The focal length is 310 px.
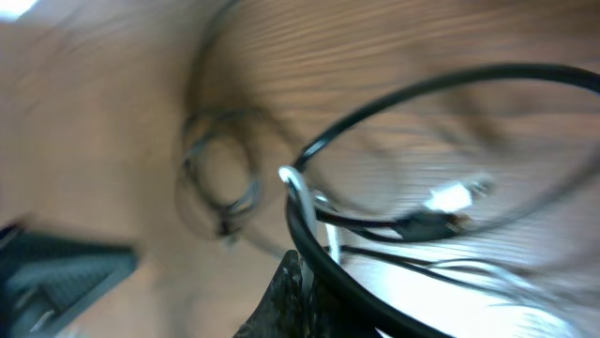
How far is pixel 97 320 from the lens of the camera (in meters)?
0.661

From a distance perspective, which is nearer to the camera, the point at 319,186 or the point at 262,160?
the point at 319,186

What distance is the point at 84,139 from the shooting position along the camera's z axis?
0.576 metres

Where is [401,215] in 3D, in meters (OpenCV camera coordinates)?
(0.082, 0.038, 0.239)

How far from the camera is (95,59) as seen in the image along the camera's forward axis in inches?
20.18

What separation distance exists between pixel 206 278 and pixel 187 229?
0.070m

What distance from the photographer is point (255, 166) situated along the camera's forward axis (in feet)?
1.070

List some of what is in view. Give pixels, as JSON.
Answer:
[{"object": "white cable", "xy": [302, 192]}]

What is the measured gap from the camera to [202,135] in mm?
370

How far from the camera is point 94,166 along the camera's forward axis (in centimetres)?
56.8

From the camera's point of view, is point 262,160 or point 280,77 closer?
point 280,77

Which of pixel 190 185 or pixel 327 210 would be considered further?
pixel 190 185

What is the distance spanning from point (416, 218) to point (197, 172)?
0.881ft

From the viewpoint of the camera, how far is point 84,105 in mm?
558

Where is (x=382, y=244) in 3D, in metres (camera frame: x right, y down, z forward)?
(0.070, 0.064, 0.252)

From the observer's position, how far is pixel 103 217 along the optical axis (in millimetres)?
571

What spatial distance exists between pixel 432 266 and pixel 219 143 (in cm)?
25.1

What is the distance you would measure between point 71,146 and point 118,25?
0.308 m
